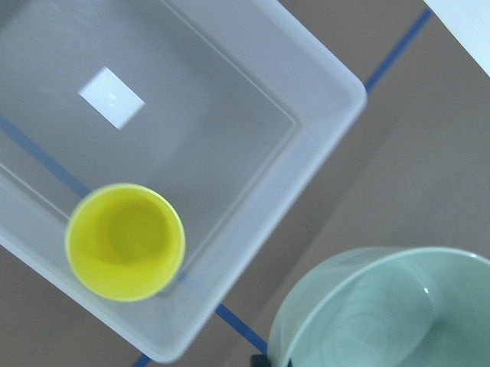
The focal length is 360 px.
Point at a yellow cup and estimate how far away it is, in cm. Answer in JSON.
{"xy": [125, 240], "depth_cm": 31.7}
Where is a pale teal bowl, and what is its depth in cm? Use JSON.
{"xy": [375, 306], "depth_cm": 20.5}
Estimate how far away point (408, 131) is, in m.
0.389
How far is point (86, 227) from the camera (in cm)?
26.1
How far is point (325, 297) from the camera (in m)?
0.159
